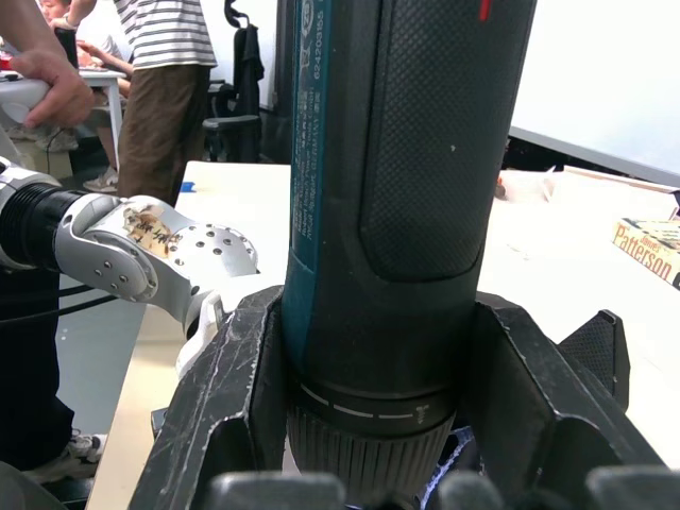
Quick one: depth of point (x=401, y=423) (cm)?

7.7cm

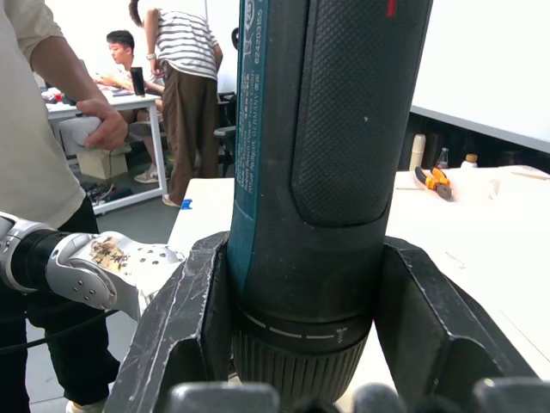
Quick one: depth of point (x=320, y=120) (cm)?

6.0cm

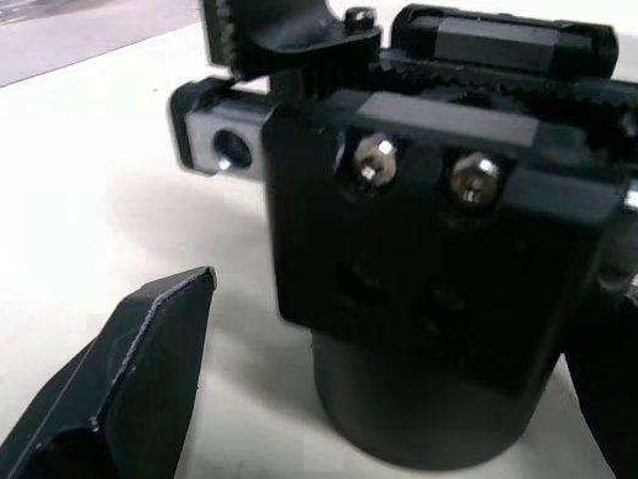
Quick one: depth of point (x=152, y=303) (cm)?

7.4cm

